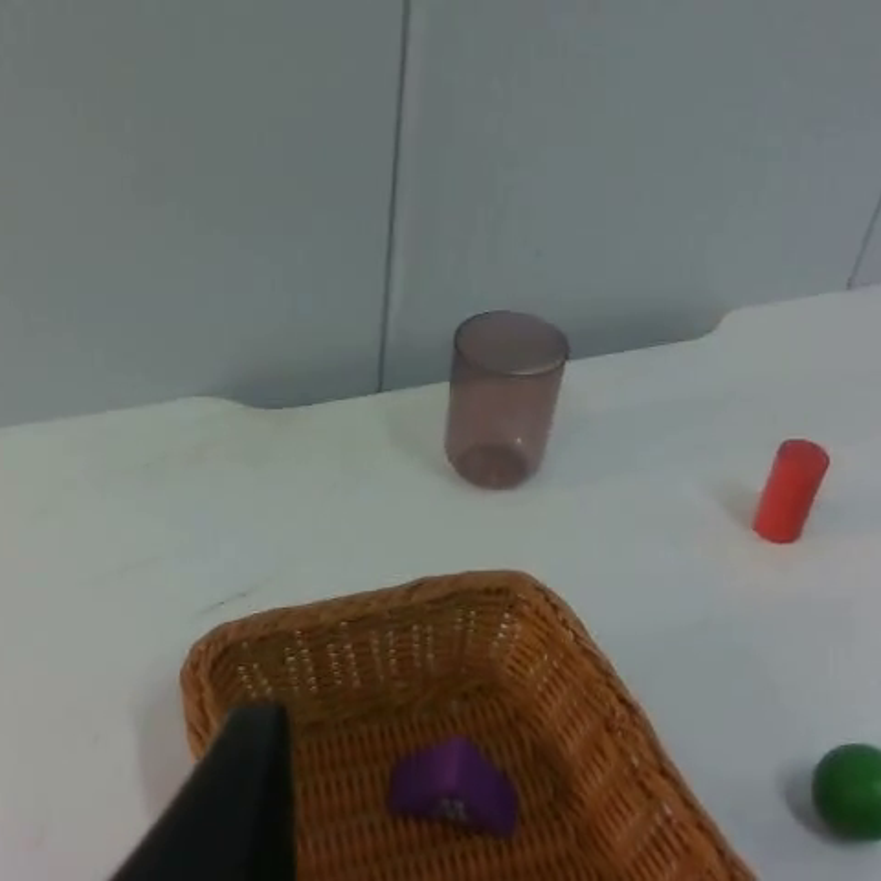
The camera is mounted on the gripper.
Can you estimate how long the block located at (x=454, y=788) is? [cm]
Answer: 6.1 cm
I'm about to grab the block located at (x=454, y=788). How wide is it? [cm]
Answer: 4.2 cm
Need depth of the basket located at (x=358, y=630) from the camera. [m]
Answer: 0.571 m
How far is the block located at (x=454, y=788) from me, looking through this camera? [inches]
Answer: 20.6 in
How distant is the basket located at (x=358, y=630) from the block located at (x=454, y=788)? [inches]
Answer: 3.6 in
